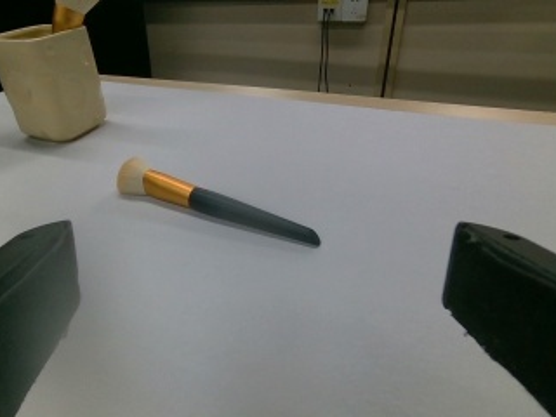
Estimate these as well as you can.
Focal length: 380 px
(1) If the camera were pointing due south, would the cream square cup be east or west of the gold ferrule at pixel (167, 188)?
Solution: east
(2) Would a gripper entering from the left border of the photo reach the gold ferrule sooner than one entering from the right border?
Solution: yes
